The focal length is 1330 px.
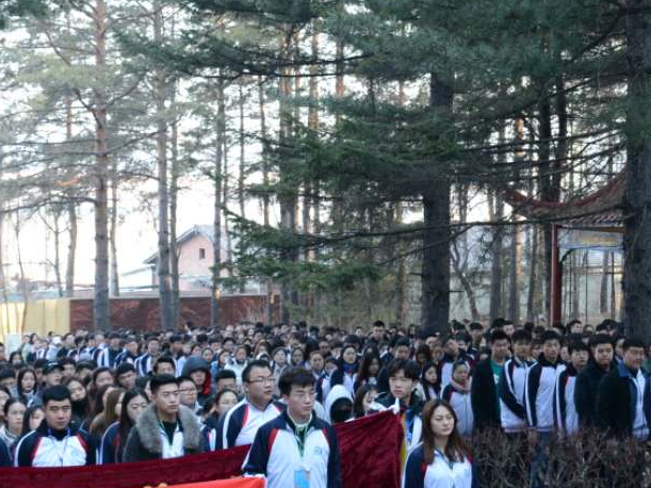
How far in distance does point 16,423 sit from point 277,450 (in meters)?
3.61

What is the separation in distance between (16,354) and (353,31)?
12.3m

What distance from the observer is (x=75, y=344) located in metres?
30.7

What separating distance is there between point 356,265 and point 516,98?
3908 millimetres

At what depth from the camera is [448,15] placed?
17.4 meters

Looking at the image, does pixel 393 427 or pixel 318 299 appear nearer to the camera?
pixel 393 427

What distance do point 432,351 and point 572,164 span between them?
765 cm

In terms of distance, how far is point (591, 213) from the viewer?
21.4 meters

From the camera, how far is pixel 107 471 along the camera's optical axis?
805cm

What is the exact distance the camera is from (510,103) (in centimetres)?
2197

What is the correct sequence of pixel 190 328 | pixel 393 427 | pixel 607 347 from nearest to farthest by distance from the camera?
pixel 393 427
pixel 607 347
pixel 190 328

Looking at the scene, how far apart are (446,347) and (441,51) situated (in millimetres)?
4006

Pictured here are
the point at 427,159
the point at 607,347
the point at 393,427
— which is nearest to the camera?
the point at 393,427

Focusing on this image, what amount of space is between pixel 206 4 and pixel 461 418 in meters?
13.7

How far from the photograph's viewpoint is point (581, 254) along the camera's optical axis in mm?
31209

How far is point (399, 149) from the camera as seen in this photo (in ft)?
66.1

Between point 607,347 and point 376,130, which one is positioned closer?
point 607,347

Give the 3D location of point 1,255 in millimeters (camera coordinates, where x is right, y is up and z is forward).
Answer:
(-16257, -546, 68281)

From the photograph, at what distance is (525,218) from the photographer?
22351 mm

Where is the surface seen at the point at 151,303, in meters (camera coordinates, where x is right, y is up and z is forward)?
(-7.23, -2.46, 56.39)

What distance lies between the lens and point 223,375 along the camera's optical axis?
584 inches

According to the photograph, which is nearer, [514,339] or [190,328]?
[514,339]

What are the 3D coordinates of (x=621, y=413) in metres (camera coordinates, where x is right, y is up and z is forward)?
(2.92, -1.68, 13.03)
